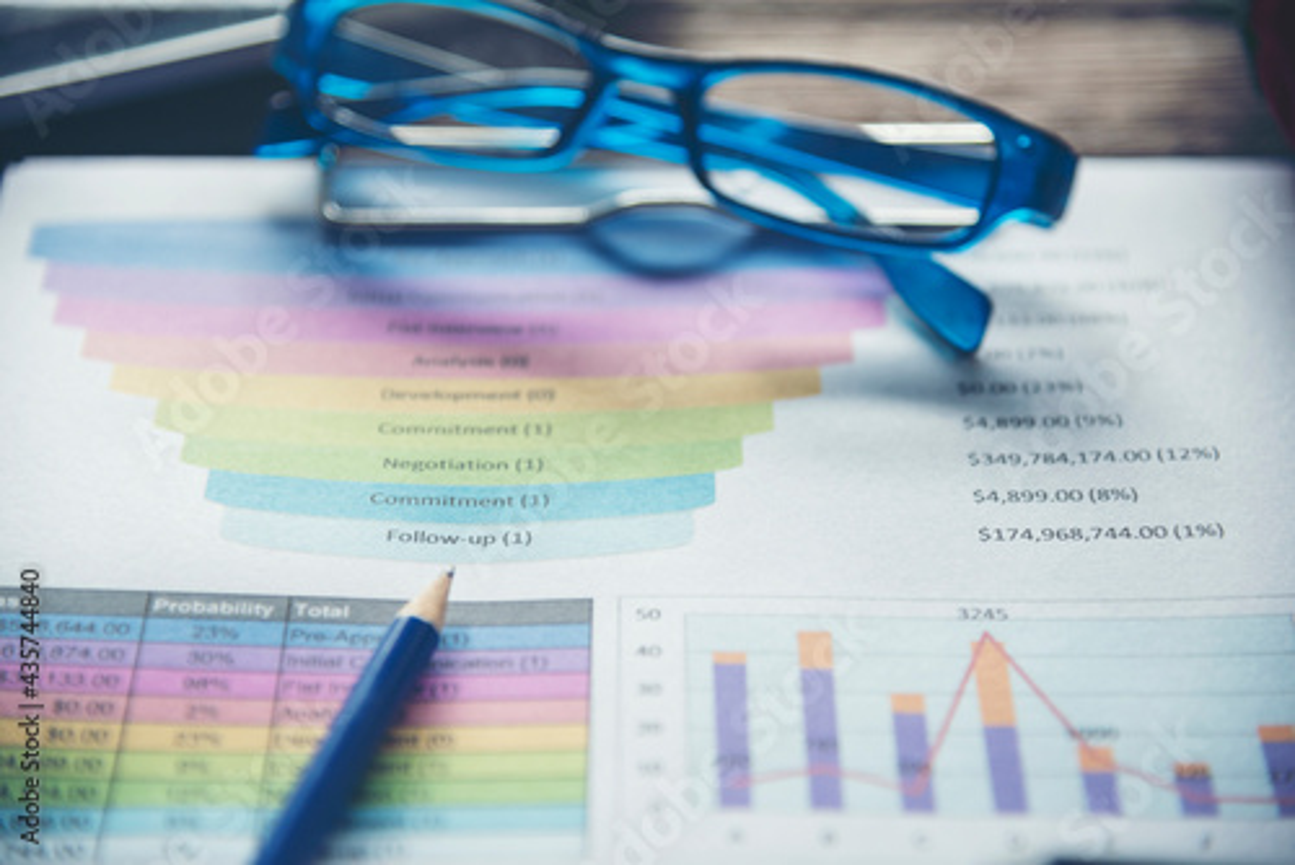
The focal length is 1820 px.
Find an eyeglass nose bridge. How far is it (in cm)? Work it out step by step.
Position in the image: (643, 97)
Endpoints: (586, 58), (695, 120)
Size in the image = sqrt((695 - 586)^2 + (120 - 58)^2) = 125 px
True size: about 2.1 cm
Distance = focal length * true size / size in the image = 1820 * 2.1 / 125 = 30.6 cm
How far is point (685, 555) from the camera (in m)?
0.267
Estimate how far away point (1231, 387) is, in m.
0.284
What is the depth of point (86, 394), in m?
0.284
